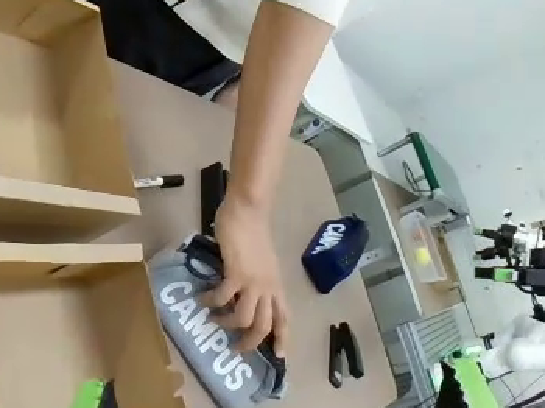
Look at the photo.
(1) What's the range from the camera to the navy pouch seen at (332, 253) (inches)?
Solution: About 38.6 in
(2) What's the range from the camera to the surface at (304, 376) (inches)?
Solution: About 33.2 in
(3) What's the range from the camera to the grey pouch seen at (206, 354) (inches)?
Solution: About 24.9 in
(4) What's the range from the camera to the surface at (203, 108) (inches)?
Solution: About 35.5 in
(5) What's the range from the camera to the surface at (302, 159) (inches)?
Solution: About 47.3 in
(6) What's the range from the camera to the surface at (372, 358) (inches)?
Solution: About 43.7 in
